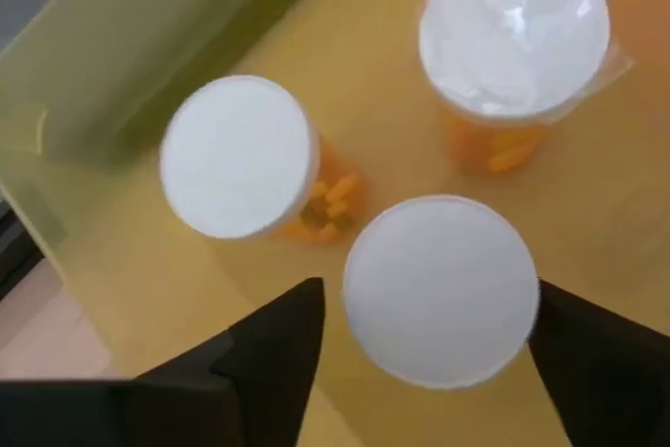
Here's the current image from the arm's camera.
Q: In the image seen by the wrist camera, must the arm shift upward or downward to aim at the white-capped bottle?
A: up
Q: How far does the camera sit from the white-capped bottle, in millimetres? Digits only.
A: 92
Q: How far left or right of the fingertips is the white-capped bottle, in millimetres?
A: right 2
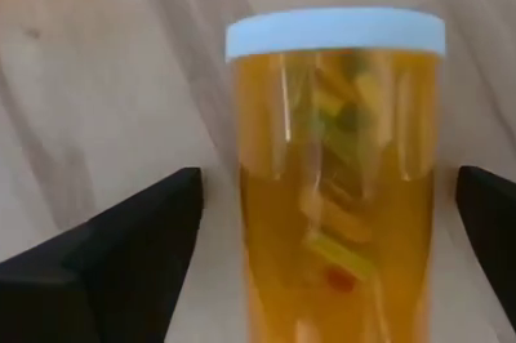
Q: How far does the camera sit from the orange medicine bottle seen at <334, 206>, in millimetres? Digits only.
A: 82
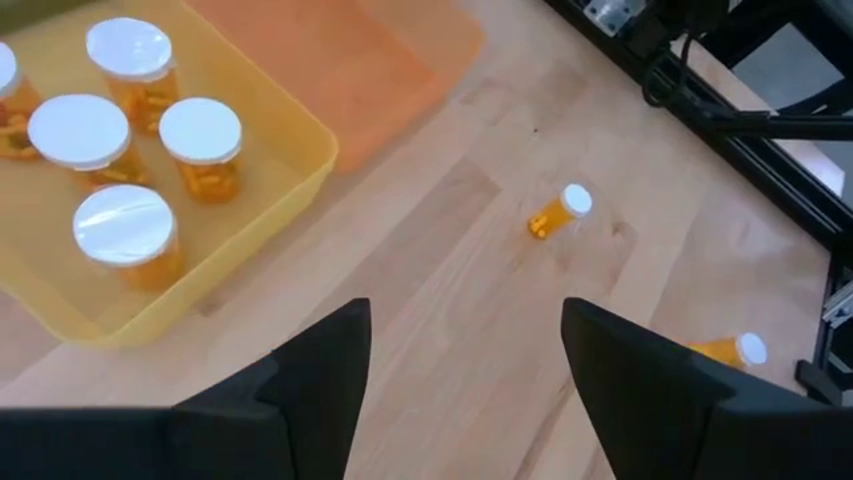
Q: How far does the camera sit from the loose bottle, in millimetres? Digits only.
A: 360
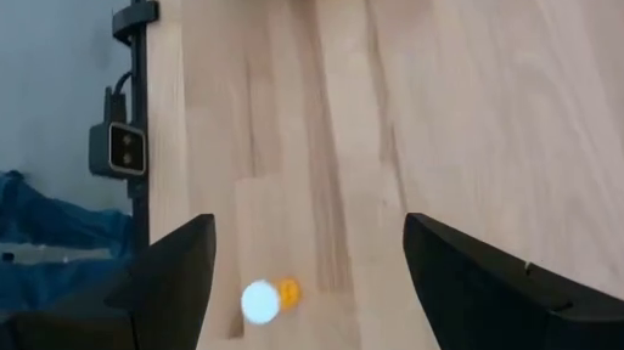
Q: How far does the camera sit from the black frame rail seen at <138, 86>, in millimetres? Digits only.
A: 409
